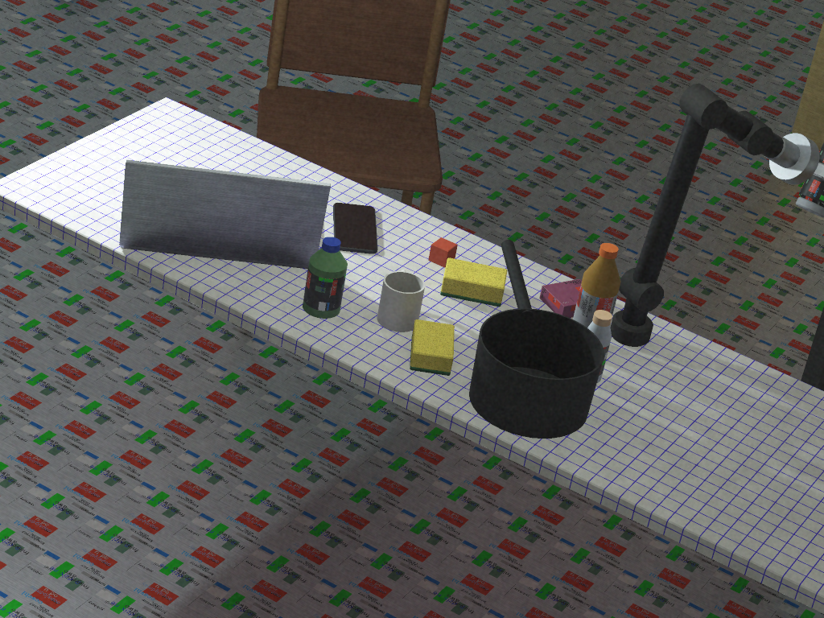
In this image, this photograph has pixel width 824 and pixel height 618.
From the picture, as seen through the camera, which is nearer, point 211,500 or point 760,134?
point 760,134

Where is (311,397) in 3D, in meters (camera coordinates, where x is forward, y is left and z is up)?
(4.766, 0.234, -0.206)

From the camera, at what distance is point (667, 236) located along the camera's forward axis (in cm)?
337.8

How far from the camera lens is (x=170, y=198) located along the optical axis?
3.38 metres

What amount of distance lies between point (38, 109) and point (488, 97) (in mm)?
1383

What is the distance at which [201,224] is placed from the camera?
135.13 inches

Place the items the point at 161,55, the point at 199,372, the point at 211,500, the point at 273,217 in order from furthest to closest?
the point at 161,55
the point at 199,372
the point at 211,500
the point at 273,217

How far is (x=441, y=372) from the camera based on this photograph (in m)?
3.31

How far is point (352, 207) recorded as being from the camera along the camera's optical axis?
12.170ft

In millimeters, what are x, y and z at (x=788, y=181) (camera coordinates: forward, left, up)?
(3461, -639, 216)

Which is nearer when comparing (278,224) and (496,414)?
(496,414)

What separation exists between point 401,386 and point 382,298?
7.54 inches

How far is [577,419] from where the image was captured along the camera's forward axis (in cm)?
321.5

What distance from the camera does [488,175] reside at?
5.83m

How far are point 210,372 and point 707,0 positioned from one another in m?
3.09

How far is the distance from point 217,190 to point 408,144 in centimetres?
158.9

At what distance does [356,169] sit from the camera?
476.6cm
